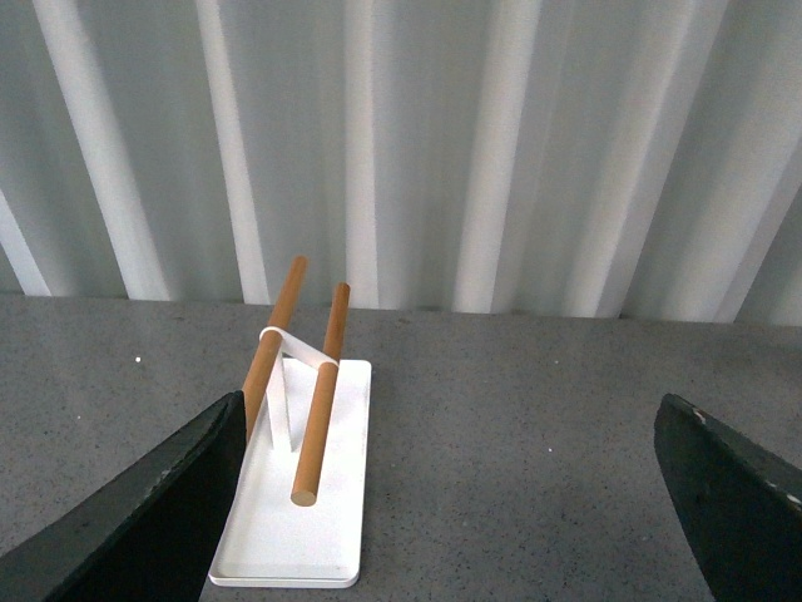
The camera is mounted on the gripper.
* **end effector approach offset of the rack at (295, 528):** 17.6 centimetres
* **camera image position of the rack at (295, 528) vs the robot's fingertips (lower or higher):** lower
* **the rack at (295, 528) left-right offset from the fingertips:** left 9.2 centimetres
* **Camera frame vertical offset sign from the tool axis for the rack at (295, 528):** down
